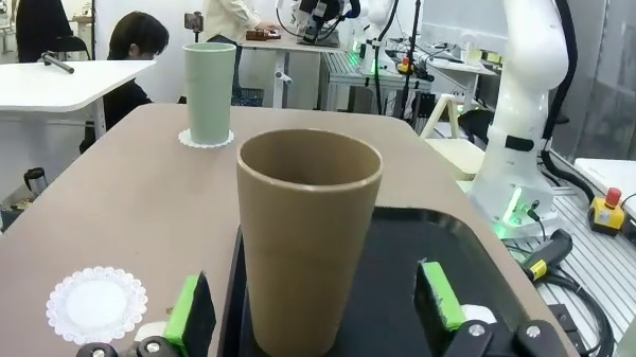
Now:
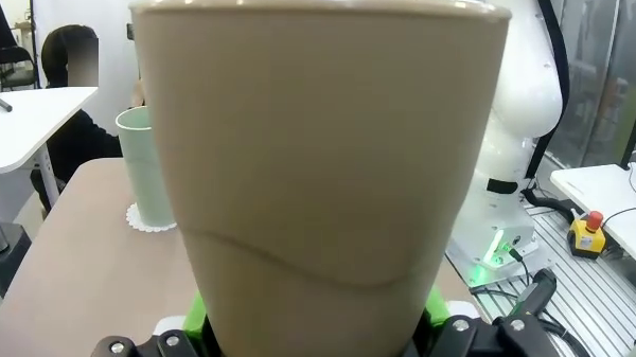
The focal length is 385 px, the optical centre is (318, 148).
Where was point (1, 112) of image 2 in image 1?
[63, 75]
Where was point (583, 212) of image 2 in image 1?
[603, 193]
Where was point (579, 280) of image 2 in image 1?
[596, 250]
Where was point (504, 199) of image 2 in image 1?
[521, 157]
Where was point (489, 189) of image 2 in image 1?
[507, 146]
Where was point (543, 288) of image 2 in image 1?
[558, 244]
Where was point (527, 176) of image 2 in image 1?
[543, 137]
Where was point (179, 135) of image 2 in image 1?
moved
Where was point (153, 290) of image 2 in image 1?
[193, 181]
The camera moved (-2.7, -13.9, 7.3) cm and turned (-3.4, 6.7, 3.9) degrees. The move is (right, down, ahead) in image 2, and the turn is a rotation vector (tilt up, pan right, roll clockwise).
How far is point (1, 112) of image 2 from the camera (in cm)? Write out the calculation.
Same point in image 1: (63, 75)
Lens distortion: too large to triangulate
Depth by eye ≈ 89.0 cm
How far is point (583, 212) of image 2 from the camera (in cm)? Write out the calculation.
Same point in image 1: (603, 193)
Lens distortion: too large to triangulate
Depth by eye ≈ 81.1 cm
